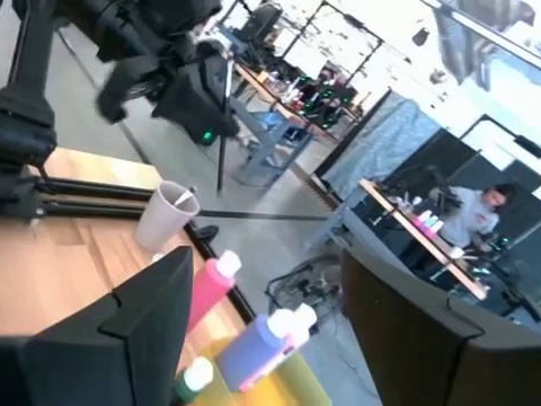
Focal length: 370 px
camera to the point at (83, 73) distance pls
~311 cm
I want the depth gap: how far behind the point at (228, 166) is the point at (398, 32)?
~81 cm
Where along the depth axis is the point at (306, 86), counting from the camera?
~365 cm
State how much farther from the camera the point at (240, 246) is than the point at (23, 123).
~225 cm
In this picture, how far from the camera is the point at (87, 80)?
~306 cm
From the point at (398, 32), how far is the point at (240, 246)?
~354 cm
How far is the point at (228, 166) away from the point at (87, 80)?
~153 cm
